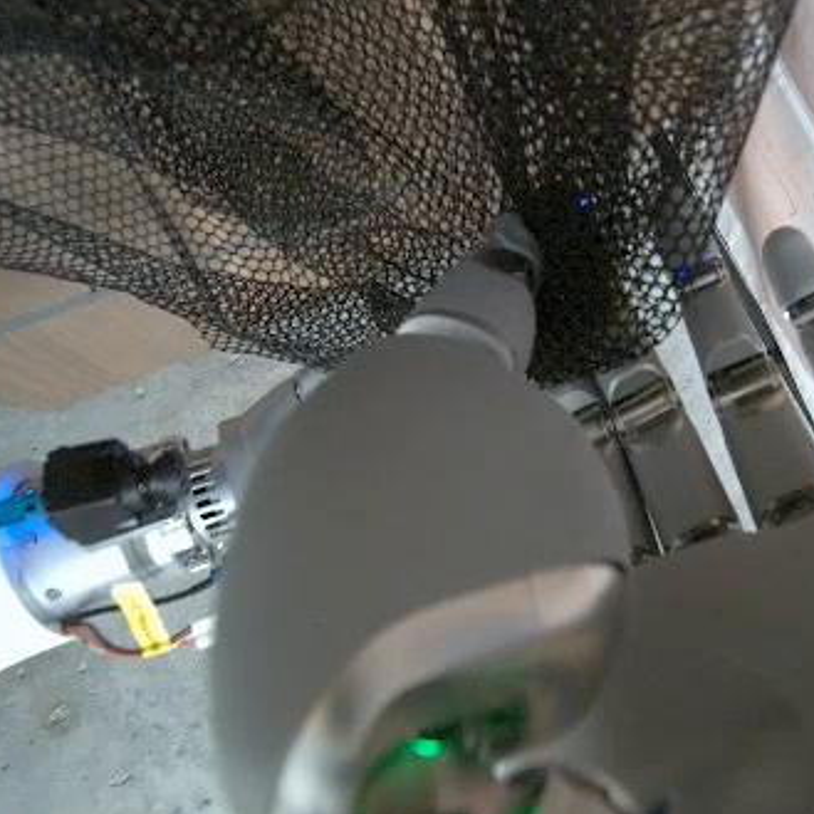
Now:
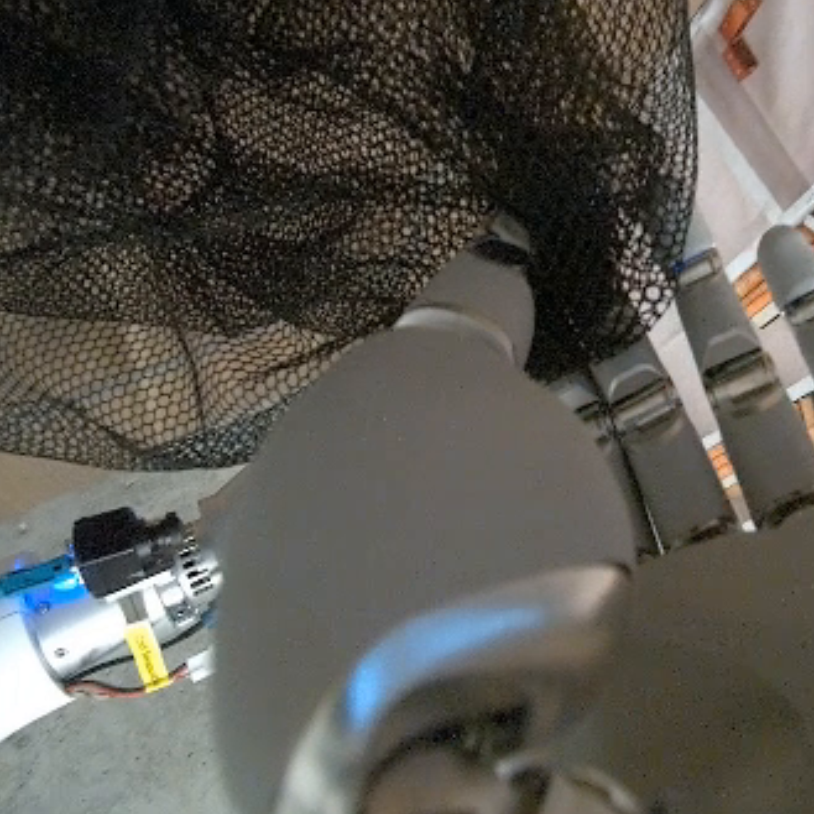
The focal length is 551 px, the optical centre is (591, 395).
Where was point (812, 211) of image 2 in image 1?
out of view
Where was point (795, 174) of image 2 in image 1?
out of view
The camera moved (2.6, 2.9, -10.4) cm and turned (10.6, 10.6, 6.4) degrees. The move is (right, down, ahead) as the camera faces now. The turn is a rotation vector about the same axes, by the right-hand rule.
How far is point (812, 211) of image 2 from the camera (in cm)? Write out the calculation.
Match in image 1: out of view, so can't triangulate
Depth by eye ≈ 57.0 cm
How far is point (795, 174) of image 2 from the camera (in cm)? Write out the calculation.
Match in image 1: out of view, so can't triangulate
Depth by eye ≈ 56.6 cm
